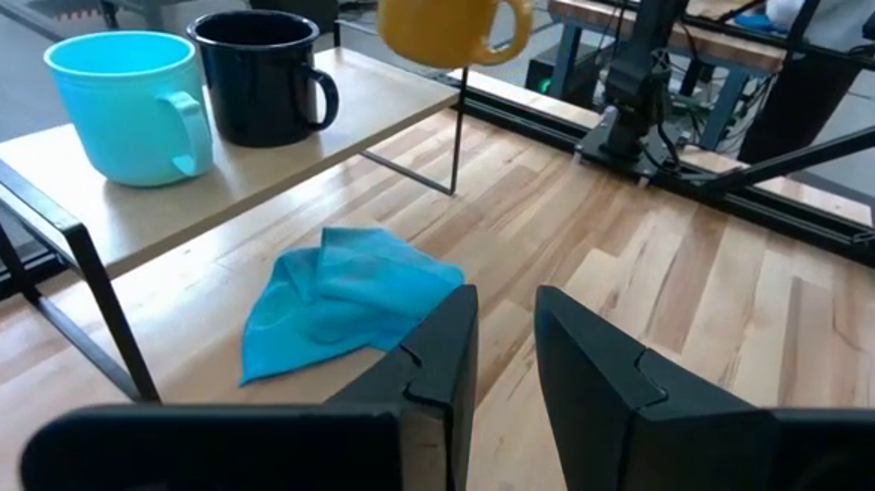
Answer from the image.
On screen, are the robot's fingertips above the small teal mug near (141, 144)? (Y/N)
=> N.
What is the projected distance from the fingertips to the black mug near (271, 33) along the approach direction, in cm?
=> Approx. 36.6 centimeters.
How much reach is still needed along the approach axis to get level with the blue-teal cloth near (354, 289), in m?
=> Around 0.291 meters to go.
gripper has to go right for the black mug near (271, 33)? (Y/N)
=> N
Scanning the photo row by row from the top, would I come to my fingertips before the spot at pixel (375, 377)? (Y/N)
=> Y.
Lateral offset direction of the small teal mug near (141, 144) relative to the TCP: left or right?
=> left
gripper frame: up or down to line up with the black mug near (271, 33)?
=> For pointing at the black mug near (271, 33), the required vertical shift in the gripper frame is up.
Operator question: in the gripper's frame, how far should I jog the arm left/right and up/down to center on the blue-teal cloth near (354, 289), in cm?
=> It's 11.4 centimeters left and 14.6 centimeters down in the gripper's frame.
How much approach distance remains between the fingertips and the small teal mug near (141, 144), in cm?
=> That'd be 22.6 centimeters.
